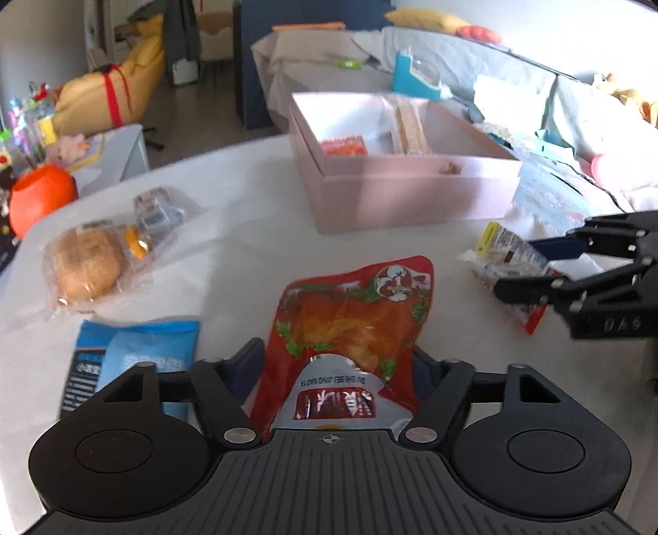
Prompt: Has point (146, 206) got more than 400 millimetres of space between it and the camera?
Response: no

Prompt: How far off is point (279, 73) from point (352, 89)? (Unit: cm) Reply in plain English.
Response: Going straight from point (352, 89) to point (279, 73) covers 61.4 centimetres.

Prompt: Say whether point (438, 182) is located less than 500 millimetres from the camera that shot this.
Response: yes

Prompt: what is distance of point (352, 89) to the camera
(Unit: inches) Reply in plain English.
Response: Measured from the camera, point (352, 89) is 37.2 inches away.

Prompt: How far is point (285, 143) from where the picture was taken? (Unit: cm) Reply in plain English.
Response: The z-distance from the camera to point (285, 143) is 37.2 centimetres.

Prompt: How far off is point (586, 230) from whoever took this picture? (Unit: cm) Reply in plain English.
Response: Looking through the camera, point (586, 230) is about 17.6 centimetres away.

